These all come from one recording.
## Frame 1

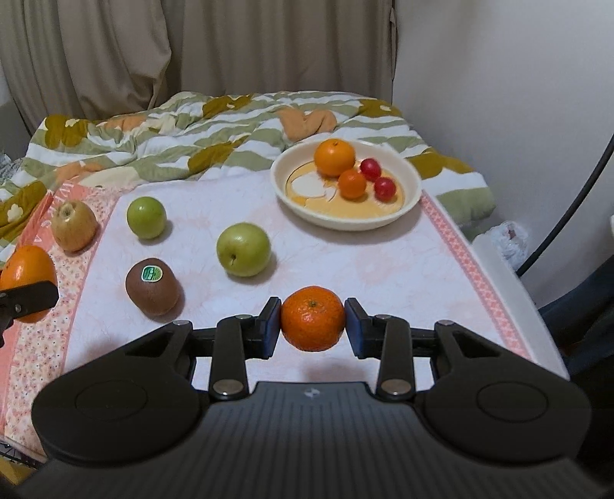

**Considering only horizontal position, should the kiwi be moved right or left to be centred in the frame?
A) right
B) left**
A)

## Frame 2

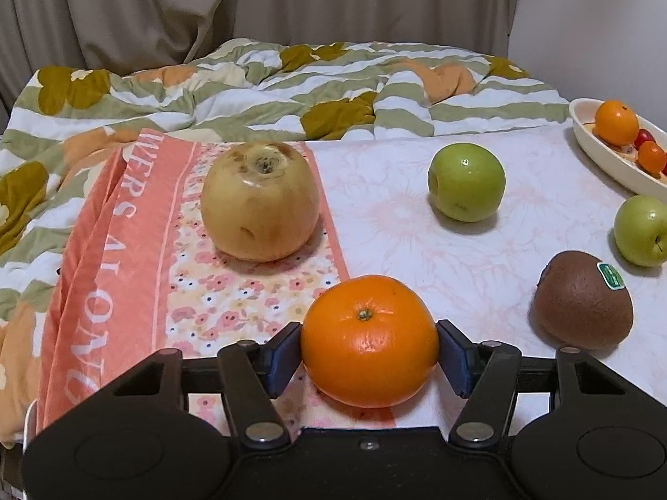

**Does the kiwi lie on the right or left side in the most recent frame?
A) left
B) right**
B)

